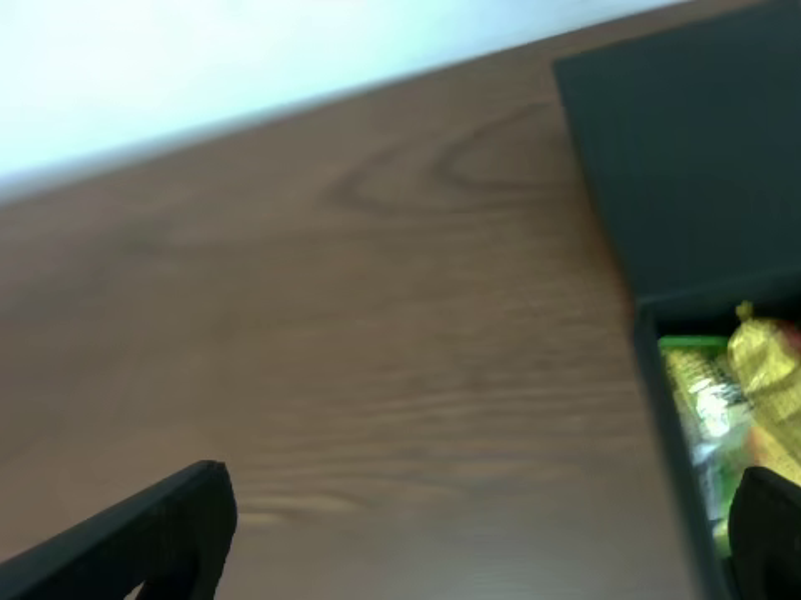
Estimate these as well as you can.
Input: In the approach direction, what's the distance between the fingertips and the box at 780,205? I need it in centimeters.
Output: about 24.6 cm
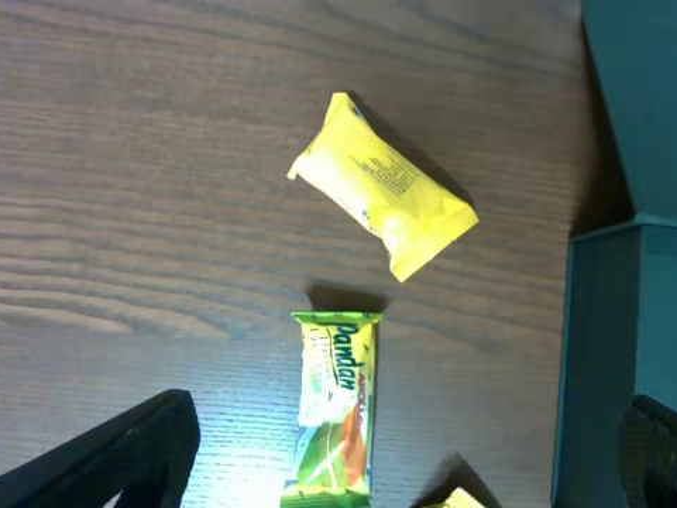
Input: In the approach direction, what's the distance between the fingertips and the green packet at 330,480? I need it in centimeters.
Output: about 11.2 cm
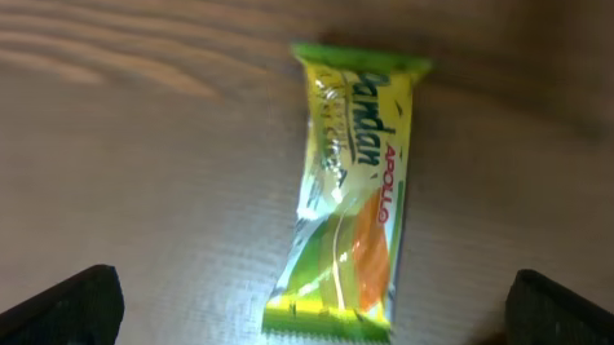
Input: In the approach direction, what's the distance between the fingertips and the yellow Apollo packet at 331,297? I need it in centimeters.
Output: about 5.4 cm
